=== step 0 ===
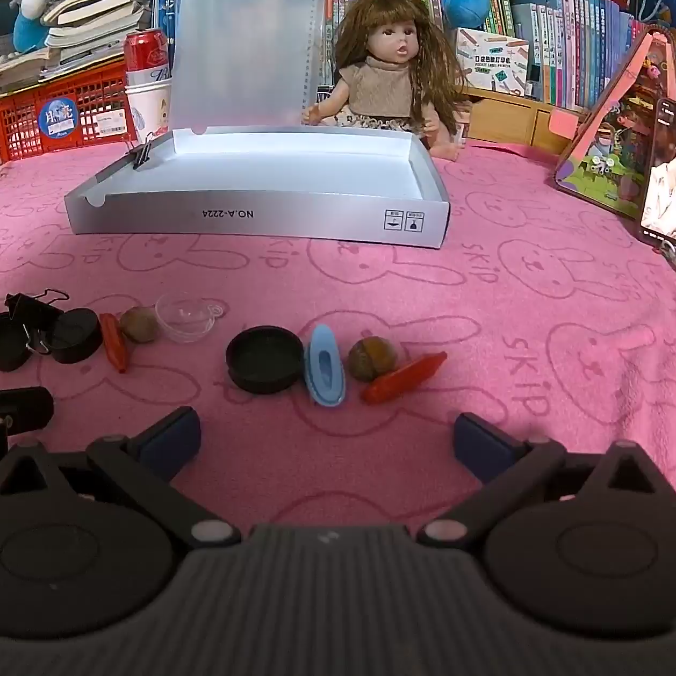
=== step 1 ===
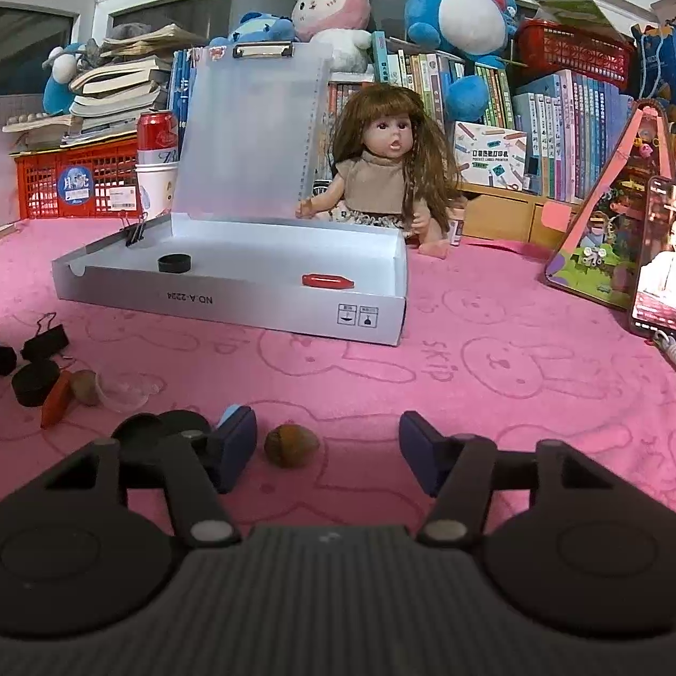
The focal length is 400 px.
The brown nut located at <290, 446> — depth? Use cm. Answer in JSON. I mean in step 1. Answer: {"estimate_cm": 16.4}
